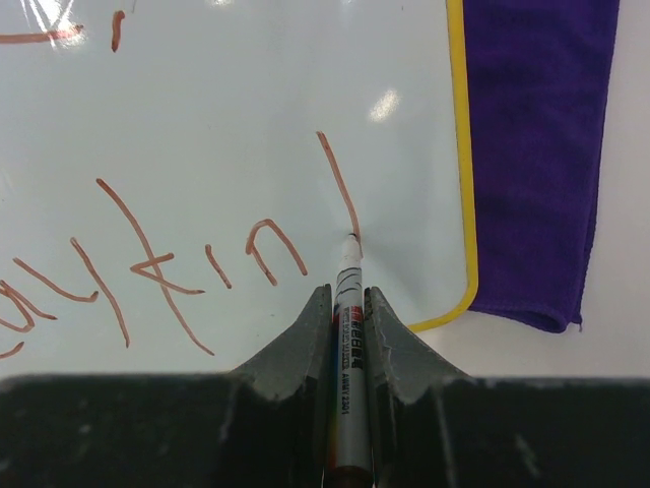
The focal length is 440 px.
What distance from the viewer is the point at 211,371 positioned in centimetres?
25.8

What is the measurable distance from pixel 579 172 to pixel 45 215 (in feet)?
0.972

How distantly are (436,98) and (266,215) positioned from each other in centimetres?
9.3

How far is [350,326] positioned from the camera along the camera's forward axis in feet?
0.386

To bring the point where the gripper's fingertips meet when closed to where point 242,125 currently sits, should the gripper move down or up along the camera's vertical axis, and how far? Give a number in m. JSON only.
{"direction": "up", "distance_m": 0.067}

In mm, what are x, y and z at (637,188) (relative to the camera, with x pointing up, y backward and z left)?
(35, -263, -197)

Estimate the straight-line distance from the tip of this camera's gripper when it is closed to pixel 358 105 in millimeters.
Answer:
85

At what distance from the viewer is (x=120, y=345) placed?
0.244m

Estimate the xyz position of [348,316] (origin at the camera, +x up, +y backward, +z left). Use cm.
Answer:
(-2.0, -12.3, -0.7)

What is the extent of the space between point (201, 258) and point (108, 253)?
0.043 metres

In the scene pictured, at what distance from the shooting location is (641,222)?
25.4 cm

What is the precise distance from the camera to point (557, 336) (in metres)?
0.240

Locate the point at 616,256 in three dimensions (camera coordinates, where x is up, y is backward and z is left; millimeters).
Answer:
(-8, -250, -175)

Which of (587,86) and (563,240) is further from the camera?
(587,86)

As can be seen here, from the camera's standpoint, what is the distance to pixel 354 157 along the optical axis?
7.84 inches

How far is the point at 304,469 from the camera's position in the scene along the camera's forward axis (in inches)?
2.68

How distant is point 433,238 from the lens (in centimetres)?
22.5

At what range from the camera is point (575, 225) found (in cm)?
25.6

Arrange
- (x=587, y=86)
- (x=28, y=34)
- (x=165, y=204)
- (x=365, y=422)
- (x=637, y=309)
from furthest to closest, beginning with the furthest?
1. (x=587, y=86)
2. (x=637, y=309)
3. (x=165, y=204)
4. (x=28, y=34)
5. (x=365, y=422)

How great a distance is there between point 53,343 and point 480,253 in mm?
244

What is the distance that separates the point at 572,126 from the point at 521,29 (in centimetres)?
9.1

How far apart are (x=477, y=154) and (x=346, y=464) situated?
25.3 centimetres

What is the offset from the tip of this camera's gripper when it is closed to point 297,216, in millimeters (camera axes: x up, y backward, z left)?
(31, -63, 22)

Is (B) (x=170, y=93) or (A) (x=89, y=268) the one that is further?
(A) (x=89, y=268)

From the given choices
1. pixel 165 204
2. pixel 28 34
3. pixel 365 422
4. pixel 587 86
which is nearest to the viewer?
pixel 365 422

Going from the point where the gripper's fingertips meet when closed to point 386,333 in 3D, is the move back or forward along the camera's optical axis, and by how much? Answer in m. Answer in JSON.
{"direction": "back", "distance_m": 0.051}

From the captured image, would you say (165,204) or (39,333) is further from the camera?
(39,333)
